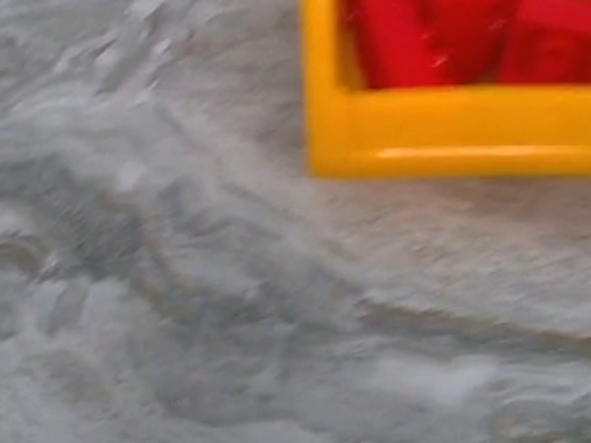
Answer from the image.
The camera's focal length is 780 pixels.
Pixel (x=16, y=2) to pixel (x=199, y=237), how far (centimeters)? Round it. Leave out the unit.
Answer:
18
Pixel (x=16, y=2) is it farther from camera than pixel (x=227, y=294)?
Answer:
Yes.
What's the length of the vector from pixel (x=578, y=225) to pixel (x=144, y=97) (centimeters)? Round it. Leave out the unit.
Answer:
18
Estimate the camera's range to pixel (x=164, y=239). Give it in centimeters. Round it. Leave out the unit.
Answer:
28
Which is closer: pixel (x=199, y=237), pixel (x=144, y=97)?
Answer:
pixel (x=199, y=237)
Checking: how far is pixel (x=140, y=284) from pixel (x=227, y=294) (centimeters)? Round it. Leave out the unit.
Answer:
3
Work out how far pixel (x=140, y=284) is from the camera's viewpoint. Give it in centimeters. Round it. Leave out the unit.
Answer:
27
